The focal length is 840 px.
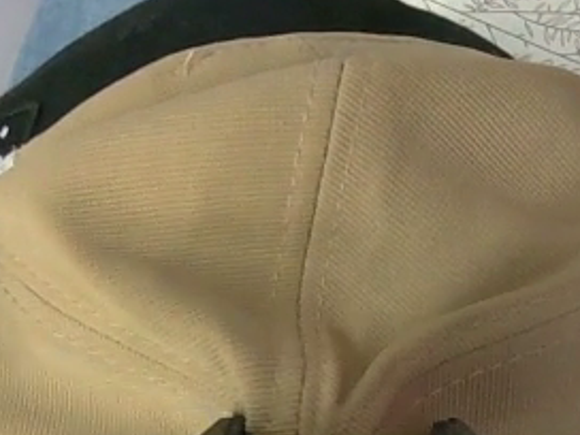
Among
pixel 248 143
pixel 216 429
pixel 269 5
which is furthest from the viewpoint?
pixel 269 5

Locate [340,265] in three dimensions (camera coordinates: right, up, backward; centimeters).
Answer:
(0.9, -0.9, -14.8)

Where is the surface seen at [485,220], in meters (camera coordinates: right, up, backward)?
(0.036, -0.001, -0.154)

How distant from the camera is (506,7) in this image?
0.40 meters

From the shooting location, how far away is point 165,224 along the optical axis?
152mm

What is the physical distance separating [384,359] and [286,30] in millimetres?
94

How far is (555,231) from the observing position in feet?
0.52

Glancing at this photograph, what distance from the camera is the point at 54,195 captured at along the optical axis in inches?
6.28

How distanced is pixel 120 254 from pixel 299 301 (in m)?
0.03

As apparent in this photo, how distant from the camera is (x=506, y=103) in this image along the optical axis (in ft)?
0.54

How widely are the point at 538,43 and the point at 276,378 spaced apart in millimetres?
292

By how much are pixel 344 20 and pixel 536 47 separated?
208 mm

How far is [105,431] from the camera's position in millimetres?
153

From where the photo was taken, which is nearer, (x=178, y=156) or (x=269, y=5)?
(x=178, y=156)

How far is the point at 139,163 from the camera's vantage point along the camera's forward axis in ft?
0.51

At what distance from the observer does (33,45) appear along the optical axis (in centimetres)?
56.5

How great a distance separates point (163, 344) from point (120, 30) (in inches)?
3.75

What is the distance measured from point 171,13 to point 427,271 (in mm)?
101

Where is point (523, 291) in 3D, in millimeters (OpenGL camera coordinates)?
(43, -13, -150)

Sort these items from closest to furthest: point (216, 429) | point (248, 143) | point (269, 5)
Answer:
point (216, 429) < point (248, 143) < point (269, 5)

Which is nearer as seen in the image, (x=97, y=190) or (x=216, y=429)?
(x=216, y=429)

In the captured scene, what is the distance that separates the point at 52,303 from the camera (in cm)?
15.8
